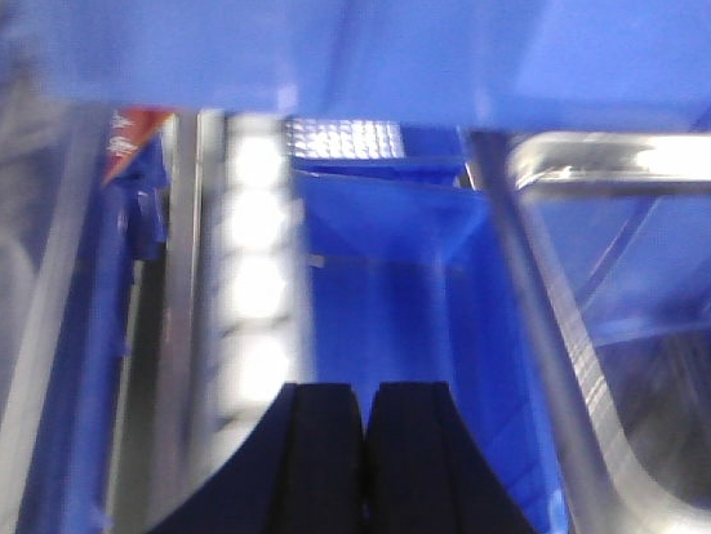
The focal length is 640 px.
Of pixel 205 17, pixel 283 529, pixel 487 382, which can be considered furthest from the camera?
pixel 487 382

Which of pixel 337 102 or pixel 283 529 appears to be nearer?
pixel 283 529

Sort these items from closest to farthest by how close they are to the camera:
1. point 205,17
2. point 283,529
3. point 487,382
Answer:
1. point 283,529
2. point 205,17
3. point 487,382

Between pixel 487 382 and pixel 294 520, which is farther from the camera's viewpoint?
pixel 487 382

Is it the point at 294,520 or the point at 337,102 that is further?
the point at 337,102

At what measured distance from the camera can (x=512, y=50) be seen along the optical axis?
0.845 ft

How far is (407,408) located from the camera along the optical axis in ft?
0.37

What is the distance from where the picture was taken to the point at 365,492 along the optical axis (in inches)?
3.78

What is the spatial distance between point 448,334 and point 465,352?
0.04 meters

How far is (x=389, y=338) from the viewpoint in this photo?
885 millimetres

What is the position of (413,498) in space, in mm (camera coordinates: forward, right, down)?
(91, 8, 32)

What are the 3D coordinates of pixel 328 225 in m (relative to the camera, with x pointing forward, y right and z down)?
(0.867, -0.037, -0.057)

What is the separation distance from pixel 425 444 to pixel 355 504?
0.02 metres

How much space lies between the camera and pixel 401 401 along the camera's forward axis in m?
0.12

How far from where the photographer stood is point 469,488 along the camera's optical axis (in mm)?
92

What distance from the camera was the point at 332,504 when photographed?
9.1 cm

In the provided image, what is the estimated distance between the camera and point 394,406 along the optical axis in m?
0.11

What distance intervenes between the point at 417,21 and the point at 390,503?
0.19m

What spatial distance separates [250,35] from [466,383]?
0.72 m

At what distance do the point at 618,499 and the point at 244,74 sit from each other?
216mm

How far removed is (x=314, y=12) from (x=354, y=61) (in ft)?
0.08

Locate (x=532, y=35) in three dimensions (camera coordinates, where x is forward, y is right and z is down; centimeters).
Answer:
(25.3, 7.1, -9.3)

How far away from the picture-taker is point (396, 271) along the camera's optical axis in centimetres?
96.7
